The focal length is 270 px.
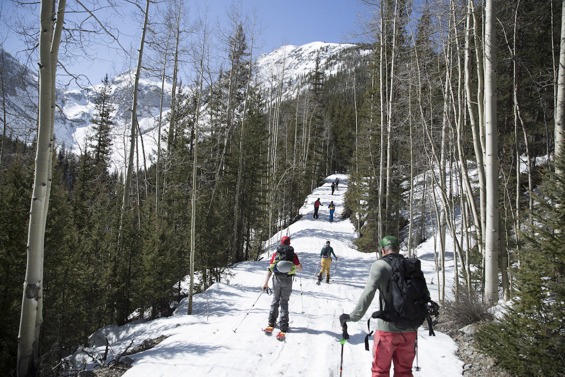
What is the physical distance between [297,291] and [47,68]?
8149mm

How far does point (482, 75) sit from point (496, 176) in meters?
4.95

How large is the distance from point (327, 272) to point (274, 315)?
5.20 m

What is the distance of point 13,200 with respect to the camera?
5.43 meters

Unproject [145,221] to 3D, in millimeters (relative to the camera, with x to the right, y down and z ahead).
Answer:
(-5057, 1206, 9945)

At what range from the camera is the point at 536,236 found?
11.6 feet

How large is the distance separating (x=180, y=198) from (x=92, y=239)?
18.5 ft

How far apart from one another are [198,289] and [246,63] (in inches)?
463

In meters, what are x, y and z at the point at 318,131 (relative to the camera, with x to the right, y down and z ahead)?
(5.34, -8.30, 39.47)

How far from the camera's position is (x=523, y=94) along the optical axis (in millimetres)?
13508

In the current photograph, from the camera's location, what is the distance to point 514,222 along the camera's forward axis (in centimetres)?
697

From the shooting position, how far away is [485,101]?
18.4 feet

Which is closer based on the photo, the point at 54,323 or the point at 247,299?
the point at 54,323

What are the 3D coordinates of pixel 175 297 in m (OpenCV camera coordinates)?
(-3.86, 3.93, 9.73)

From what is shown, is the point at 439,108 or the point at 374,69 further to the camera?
the point at 374,69

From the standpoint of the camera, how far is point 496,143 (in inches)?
217

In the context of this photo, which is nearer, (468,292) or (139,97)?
(468,292)

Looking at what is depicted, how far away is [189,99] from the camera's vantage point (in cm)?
1597

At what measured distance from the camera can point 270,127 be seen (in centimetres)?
2441

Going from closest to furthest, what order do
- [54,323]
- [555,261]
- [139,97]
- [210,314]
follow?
[555,261]
[54,323]
[210,314]
[139,97]

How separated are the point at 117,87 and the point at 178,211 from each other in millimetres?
6287

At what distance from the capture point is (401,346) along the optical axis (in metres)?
3.09

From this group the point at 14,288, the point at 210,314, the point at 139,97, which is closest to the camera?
the point at 14,288
